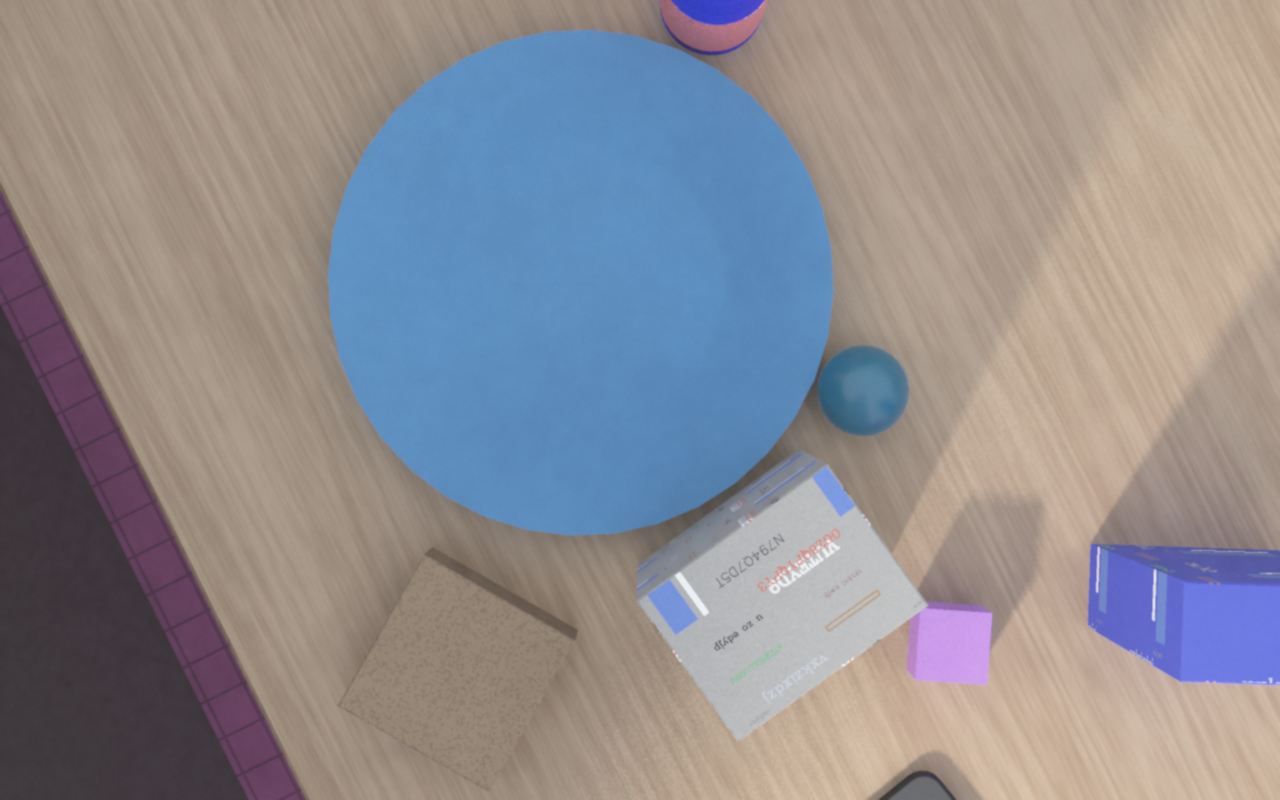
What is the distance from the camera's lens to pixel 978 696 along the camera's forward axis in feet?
3.412

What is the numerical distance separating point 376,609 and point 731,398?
0.197 meters

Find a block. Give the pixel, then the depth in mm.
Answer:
(950,643), 1006 mm

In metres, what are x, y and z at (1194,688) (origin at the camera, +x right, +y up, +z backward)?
(0.264, -0.138, -1.040)

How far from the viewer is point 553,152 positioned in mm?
1032

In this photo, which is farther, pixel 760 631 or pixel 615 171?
pixel 615 171

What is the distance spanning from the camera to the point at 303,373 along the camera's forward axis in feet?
3.407

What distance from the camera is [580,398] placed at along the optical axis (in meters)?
1.034

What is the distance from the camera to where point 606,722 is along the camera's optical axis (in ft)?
3.414

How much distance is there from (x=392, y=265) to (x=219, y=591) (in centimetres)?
17.7

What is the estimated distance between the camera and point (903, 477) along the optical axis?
1.038 m

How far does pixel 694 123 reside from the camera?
3.355 feet

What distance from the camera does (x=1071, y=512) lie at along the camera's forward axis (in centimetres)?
103.8

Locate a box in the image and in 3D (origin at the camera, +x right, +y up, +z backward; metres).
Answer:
(774, 591), at (0.054, -0.077, -0.877)

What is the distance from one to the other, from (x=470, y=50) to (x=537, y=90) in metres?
0.041

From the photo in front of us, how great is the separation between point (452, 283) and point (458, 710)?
0.201m

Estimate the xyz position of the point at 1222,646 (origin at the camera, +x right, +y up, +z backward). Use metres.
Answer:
(0.229, -0.097, -0.857)
